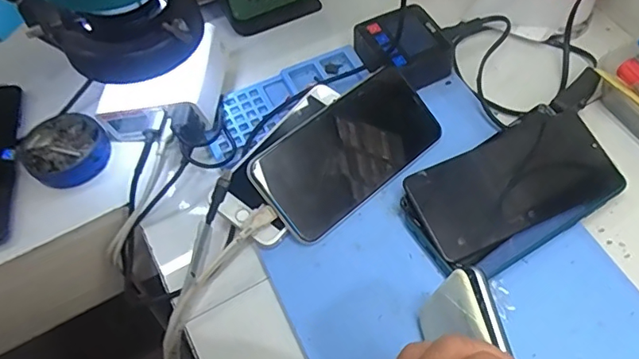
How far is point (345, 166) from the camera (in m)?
0.382
